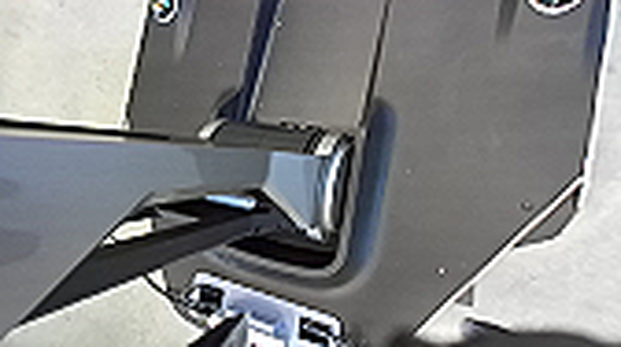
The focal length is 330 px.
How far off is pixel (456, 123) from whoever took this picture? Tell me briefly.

About 36.9 cm from the camera.

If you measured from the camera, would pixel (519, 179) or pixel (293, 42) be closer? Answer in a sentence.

Pixel (519, 179) is closest.

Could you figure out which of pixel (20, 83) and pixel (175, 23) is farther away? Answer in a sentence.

Pixel (20, 83) lies farther out.

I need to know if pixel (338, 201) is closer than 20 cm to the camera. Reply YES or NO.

NO

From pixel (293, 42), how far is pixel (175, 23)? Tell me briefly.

Estimated: 20.0 cm.

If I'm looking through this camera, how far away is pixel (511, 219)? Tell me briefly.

34.1 cm from the camera.

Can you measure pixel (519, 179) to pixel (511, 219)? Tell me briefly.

About 4.3 cm, straight-line.

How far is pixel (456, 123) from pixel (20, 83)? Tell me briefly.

Straight line: 139.7 cm.

